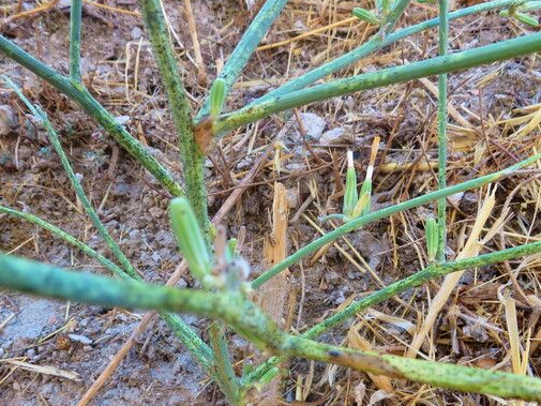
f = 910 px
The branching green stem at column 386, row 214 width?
0.3 cm
